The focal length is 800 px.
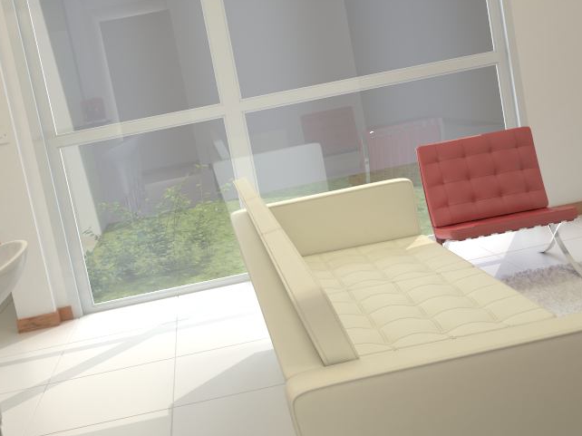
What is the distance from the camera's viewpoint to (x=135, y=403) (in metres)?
3.83

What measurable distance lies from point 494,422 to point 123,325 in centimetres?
372

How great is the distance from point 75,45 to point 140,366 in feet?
7.59

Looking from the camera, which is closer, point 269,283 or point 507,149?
point 269,283

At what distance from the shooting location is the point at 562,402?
1.81 m

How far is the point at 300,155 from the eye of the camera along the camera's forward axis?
5.67 meters

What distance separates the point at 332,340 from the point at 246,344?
2615mm

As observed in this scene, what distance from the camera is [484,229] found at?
4404 millimetres

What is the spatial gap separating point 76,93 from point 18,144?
1.71 feet

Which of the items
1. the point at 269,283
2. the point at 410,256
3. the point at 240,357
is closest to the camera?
the point at 269,283

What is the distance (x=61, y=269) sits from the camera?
5.52 m

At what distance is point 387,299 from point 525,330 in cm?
142

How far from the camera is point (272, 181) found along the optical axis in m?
5.68

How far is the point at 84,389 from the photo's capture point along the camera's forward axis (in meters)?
4.15

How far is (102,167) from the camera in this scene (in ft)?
18.1

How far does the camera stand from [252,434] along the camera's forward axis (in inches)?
130

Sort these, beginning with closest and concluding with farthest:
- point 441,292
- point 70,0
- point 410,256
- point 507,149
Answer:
point 441,292, point 410,256, point 507,149, point 70,0

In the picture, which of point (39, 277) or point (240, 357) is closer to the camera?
point (240, 357)

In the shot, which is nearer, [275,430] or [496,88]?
[275,430]

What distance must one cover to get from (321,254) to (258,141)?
1634 mm

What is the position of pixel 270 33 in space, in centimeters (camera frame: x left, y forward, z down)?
(14, 551, -128)

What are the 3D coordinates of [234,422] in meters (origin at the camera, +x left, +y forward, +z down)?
(0.24, 3.43, 0.86)

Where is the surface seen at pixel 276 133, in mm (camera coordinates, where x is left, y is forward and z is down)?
(106, 5628, -594)
